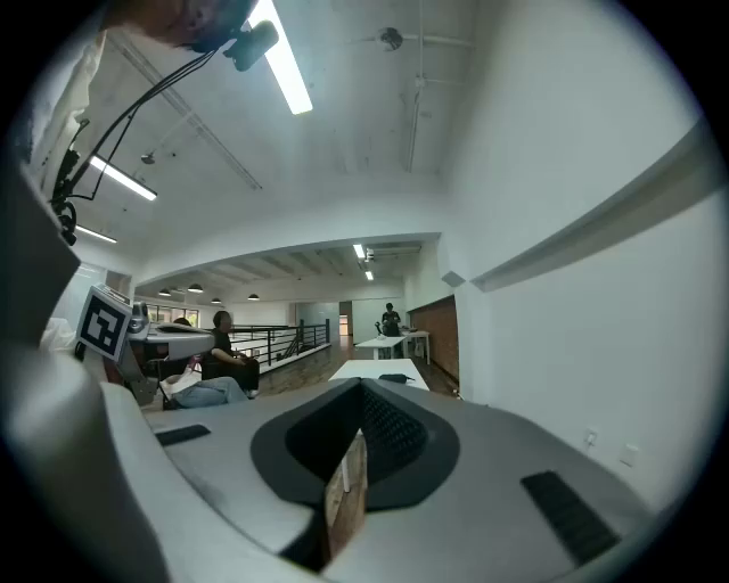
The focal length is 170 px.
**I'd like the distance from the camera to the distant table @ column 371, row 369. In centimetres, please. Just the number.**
129

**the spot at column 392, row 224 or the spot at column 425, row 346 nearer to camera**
spot at column 392, row 224

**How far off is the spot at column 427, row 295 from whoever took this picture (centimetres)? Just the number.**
347

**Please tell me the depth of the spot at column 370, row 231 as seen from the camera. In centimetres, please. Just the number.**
198

